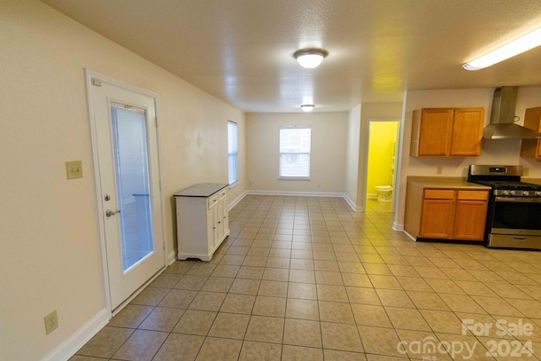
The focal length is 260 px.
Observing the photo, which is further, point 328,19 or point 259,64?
point 259,64

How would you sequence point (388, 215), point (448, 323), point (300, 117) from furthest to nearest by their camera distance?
point (300, 117), point (388, 215), point (448, 323)

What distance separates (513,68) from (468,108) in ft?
3.26

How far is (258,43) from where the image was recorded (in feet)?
7.65

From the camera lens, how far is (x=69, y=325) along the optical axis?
1901 millimetres

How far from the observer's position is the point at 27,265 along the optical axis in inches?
63.2

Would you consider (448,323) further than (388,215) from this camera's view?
No

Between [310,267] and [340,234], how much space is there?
4.61 ft

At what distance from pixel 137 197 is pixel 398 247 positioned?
3.68m

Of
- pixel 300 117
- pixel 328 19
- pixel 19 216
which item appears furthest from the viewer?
pixel 300 117

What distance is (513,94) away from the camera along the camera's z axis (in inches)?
155

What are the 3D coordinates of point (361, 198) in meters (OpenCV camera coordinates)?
(2.11, 0.41, 5.93)

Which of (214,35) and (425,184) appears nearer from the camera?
(214,35)

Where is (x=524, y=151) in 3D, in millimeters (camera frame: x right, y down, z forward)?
(4079, -468, 4119)

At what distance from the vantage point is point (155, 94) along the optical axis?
2935mm

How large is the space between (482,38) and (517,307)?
2497 millimetres

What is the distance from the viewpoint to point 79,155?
1966 mm

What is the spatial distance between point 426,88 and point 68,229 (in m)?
4.92

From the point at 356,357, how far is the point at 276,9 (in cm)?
254

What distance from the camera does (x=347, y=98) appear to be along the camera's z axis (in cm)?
512

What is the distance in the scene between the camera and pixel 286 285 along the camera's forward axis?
2.84 m

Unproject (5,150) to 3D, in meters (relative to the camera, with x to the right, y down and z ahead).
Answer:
(-1.53, -0.17, 1.48)

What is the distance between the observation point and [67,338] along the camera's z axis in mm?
1883
